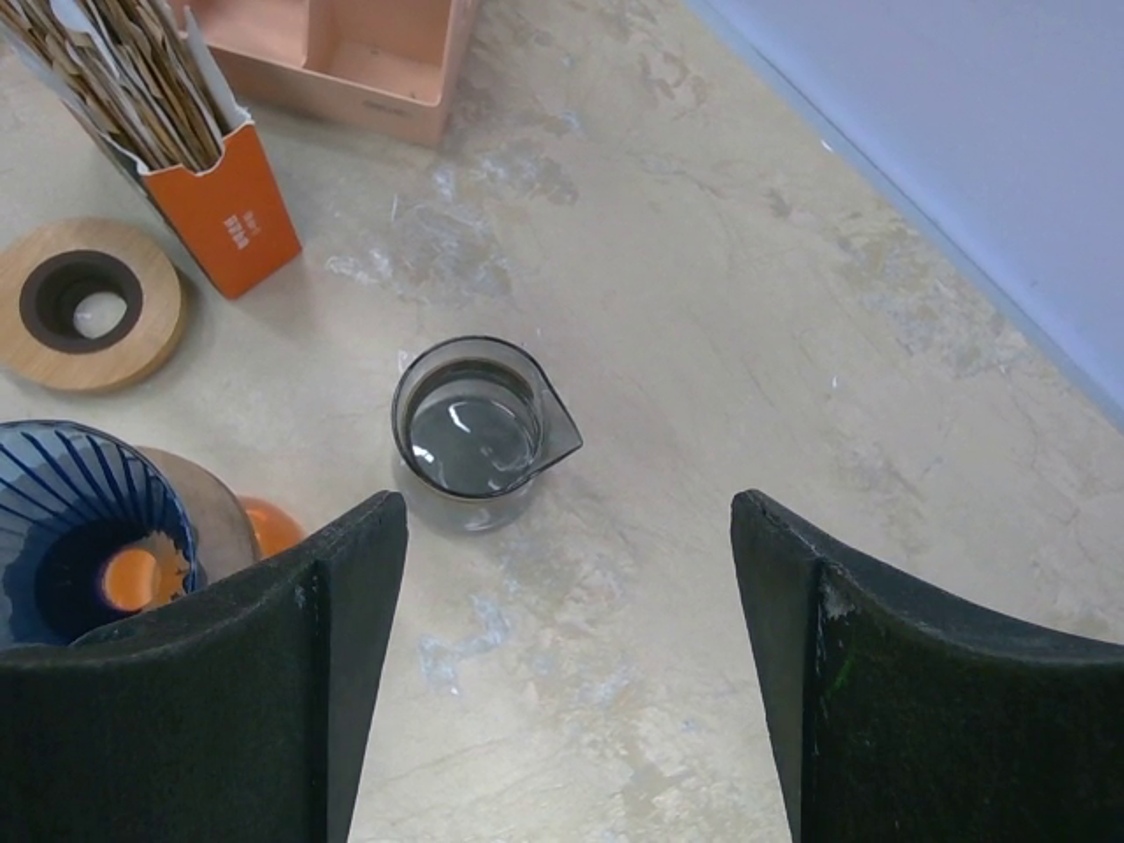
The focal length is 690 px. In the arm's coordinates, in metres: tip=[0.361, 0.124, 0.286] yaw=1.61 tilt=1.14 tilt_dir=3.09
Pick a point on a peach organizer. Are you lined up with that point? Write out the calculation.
Peach organizer: at (357, 62)
Where the gripper would land if it went straight down: (489, 562)
Offset right in the image ~ -0.097 m
Offset up in the image ~ 0.328 m
Image right, in the arm's axes = (cos(yaw), sin(yaw)) = (cos(1.61), sin(1.61)) = (-0.039, 0.999)
Image up, in the arm's axes = (-sin(yaw), cos(yaw)) = (-0.999, -0.039)
Move = offset right * image right + offset up * image up = -0.097 * (-0.039, 0.999) + 0.328 * (-0.999, -0.039) = (-0.324, -0.110) m
New position = tip + move = (0.361, 0.124) + (-0.324, -0.110) = (0.037, 0.014) m
Distance to move = sqrt((-0.324)**2 + (-0.110)**2) = 0.342 m
Lined up (within 0.02 m)? 0.342 >= 0.02, so no
